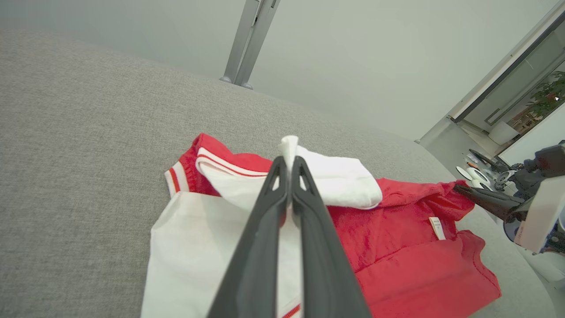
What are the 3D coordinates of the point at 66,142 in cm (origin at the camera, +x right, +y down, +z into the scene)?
(-17.7, -0.8, 16.8)

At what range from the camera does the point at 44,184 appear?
0.464ft

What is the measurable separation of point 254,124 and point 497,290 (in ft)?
1.334

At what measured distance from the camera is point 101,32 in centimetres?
50.6

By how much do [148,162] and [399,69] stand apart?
858mm

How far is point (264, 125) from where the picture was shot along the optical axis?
31.0 cm

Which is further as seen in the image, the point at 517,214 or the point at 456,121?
the point at 456,121

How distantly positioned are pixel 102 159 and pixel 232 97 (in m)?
0.200

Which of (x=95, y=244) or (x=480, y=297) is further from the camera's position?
(x=480, y=297)

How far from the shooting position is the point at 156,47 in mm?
561

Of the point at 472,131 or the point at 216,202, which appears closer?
the point at 216,202

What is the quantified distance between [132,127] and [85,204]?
8.7 cm

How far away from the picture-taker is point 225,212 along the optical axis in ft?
0.573

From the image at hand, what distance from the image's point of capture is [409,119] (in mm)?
975

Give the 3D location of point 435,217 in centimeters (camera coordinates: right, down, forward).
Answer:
(22.5, 9.6, 31.2)

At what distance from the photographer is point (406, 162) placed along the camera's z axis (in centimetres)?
45.8

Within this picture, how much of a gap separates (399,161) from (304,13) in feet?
1.520

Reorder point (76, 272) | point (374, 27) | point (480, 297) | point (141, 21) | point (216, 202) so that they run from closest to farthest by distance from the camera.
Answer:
point (76, 272)
point (216, 202)
point (480, 297)
point (141, 21)
point (374, 27)

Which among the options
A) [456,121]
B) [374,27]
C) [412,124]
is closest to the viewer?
[374,27]

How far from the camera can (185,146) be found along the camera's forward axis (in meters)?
0.218

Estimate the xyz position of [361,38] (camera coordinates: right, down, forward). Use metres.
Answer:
(0.247, -0.357, 0.667)

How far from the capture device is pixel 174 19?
1.728ft

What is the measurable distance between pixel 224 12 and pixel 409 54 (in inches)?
24.66
